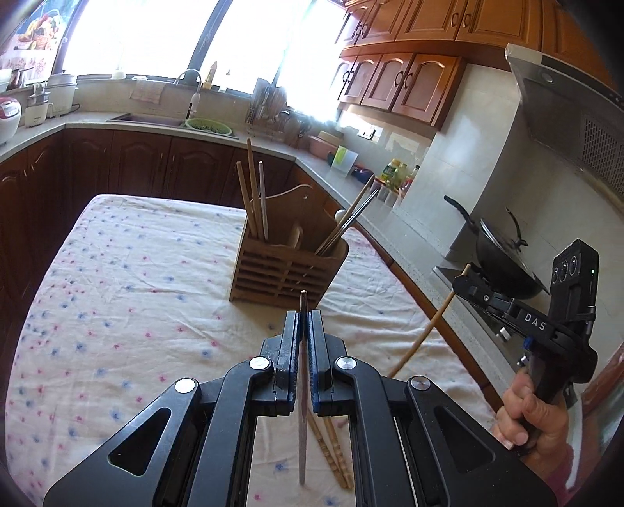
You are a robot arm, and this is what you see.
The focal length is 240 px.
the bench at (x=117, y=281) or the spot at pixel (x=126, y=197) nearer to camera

the bench at (x=117, y=281)

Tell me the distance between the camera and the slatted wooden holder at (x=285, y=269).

approximately 33.8cm

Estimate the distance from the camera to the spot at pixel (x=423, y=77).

approximately 83.2cm

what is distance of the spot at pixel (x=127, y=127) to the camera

approximately 86.6cm

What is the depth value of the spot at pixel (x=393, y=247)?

approximately 67.8cm

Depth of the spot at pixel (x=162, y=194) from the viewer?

approximately 117.5cm

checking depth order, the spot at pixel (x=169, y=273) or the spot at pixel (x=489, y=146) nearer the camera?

the spot at pixel (x=169, y=273)

